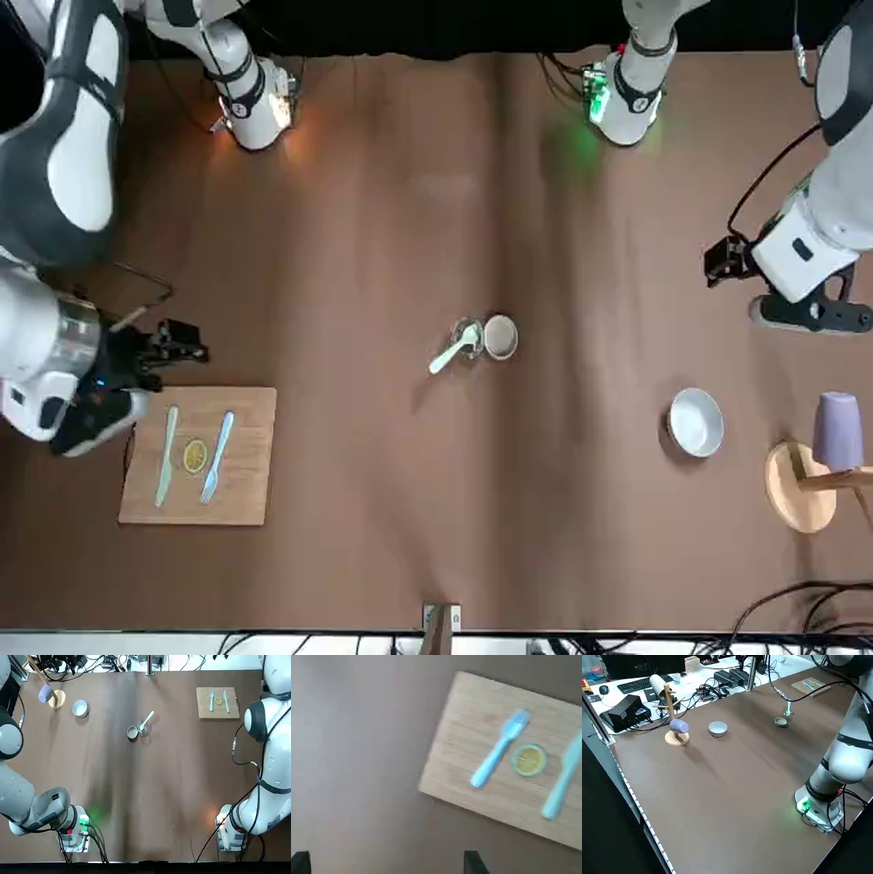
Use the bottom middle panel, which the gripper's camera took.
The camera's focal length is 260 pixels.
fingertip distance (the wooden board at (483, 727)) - 38.0 cm
